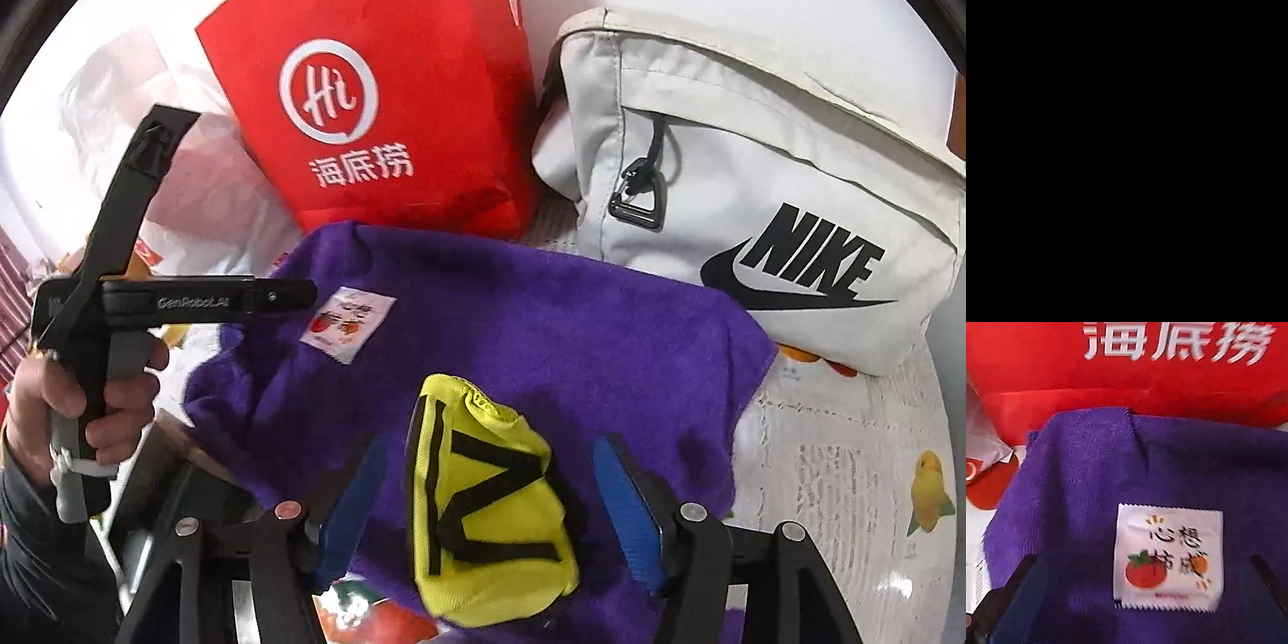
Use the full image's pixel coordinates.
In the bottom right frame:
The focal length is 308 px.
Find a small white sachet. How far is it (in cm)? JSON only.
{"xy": [1168, 560], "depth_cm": 17.1}
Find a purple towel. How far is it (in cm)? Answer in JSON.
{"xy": [1198, 481], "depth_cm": 19.8}
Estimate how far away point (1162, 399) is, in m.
0.177
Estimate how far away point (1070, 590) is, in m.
0.154
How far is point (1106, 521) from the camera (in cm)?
17.9
